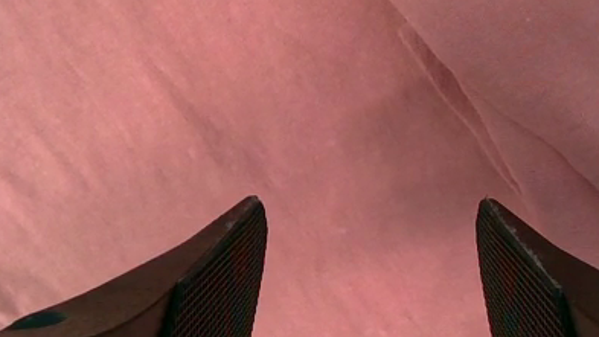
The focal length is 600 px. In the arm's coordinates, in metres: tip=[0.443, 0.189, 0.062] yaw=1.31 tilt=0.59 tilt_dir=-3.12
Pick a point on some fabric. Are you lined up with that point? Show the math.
Fabric: pixel (368, 3)
Where the gripper would land: (393, 158)
Offset right in the image ≈ -0.008 m
Offset up in the image ≈ 0.048 m
Image right, in the arm's axes = (cos(yaw), sin(yaw)) = (cos(1.31), sin(1.31)) = (0.258, 0.966)
Image up, in the arm's axes = (-sin(yaw), cos(yaw)) = (-0.966, 0.258)
Move = offset right · image right + offset up · image up = -0.008 · (0.258, 0.966) + 0.048 · (-0.966, 0.258) = (-0.048, 0.005) m
Goal = tip + move = (0.443, 0.189) + (-0.048, 0.005) = (0.395, 0.194) m
Length of the move = √((-0.048)² + 0.005²) = 0.048 m
Lined up (within 0.02 m)? 0.048 ≥ 0.02, so no
